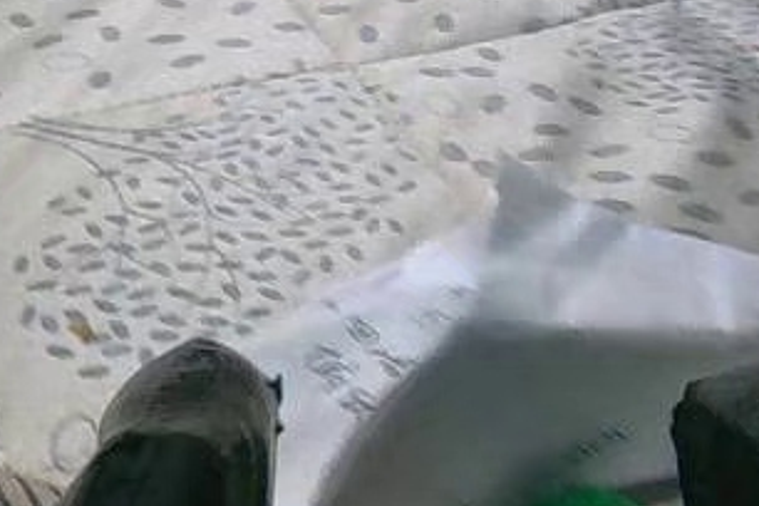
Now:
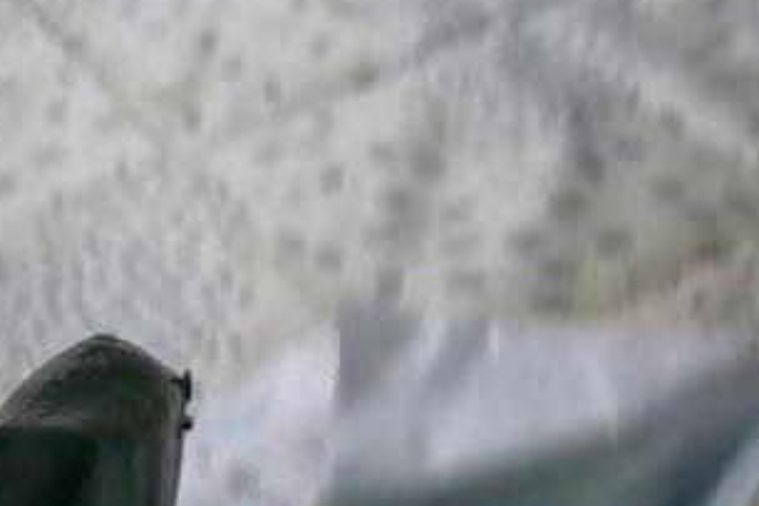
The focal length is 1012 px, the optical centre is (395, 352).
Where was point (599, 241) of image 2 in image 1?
[740, 197]
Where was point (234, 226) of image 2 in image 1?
[399, 130]
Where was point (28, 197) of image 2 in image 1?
[211, 76]
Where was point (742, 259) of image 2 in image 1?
out of view
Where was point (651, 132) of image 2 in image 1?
out of view
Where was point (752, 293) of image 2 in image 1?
out of view
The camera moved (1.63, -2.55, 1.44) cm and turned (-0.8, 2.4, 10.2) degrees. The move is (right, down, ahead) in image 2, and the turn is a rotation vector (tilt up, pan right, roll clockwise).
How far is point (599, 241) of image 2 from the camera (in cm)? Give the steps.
Match in image 1: (740, 197)
Lens distortion: small
With the camera's turn undone = (740, 197) rotated by (0.8, -2.4, -10.2) degrees = (661, 130)
Disparity in y = 130 - 241 = -111 px
Pixels from centre = 130 - 352 = -222 px
Depth = (focal length * move down - pixels from centre * move ahead) / disparity = (1012 * (-2.55) - (-222) * 1.44) / (-111) = (-2580.6 - (-319.68)) / (-111) = -2260.92 / (-111) = 20.4 cm
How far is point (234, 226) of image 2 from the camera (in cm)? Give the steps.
Match in image 1: (399, 130)
Lens distortion: small
With the camera's turn undone = (399, 130) rotated by (0.8, -2.4, -10.2) degrees = (316, 121)
Disparity in y = 121 - 226 = -105 px
Pixels from centre = 121 - 352 = -231 px
Depth = (focal length * move down - pixels from centre * move ahead) / disparity = (1012 * (-2.55) - (-231) * 1.44) / (-105) = (-2580.6 - (-332.64)) / (-105) = -2247.96 / (-105) = 21.4 cm
